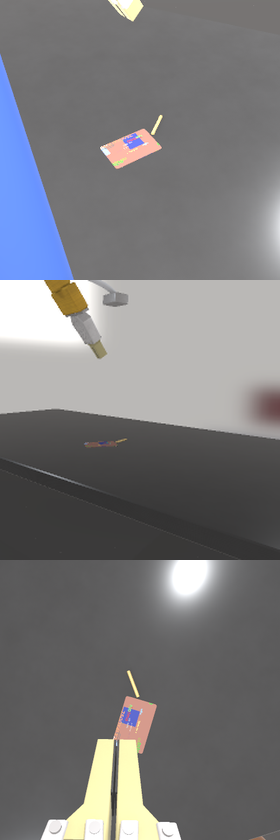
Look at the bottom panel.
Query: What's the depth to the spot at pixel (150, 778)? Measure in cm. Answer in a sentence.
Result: Measured from the camera, the spot at pixel (150, 778) is 36.5 cm away.
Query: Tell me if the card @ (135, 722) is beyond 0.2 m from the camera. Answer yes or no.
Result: yes
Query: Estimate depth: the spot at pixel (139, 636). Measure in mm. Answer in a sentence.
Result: The range from the camera to the spot at pixel (139, 636) is 370 mm.
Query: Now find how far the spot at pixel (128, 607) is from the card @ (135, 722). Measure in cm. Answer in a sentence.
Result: The estimated distance from the spot at pixel (128, 607) to the card @ (135, 722) is 19.6 cm.
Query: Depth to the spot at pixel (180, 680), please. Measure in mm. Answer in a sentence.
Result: Looking through the camera, the spot at pixel (180, 680) is about 369 mm away.
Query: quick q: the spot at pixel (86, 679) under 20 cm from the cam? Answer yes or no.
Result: no
